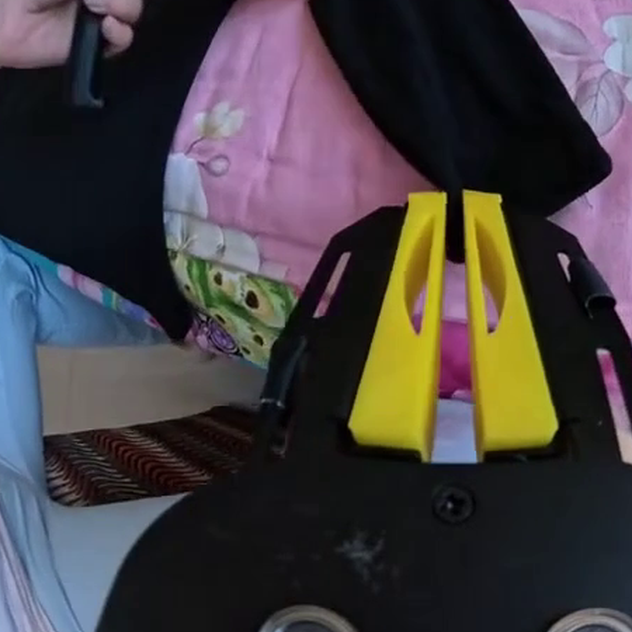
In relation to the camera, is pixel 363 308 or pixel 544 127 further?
pixel 544 127

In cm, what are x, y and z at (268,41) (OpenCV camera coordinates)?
(-4.4, -17.6, 22.6)

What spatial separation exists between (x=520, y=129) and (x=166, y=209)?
0.231 metres

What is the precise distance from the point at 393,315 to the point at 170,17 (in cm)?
32.1

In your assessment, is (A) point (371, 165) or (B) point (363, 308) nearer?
(B) point (363, 308)

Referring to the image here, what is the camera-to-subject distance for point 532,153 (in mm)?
147

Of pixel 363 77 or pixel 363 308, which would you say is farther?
pixel 363 77

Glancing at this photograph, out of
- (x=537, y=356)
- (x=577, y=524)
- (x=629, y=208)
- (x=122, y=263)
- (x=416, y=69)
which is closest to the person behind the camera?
(x=577, y=524)

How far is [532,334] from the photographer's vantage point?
70 mm

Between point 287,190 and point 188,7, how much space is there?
0.630 feet

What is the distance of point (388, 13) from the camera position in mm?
173

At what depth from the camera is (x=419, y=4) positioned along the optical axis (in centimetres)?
16.9

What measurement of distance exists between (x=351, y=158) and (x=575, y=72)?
5.23 inches

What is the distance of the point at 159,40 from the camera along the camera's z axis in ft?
0.858

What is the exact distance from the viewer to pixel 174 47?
256mm

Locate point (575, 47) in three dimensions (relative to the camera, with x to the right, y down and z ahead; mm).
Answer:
(135, -143, 144)

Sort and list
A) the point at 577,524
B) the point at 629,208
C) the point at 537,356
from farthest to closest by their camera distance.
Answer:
the point at 629,208 > the point at 537,356 > the point at 577,524

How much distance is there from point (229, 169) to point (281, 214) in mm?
47

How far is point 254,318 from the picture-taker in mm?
265

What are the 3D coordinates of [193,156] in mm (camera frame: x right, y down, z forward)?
(-85, -96, 246)

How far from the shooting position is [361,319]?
0.275 feet

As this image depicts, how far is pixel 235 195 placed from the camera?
0.232 m

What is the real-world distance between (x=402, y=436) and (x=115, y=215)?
0.905 ft
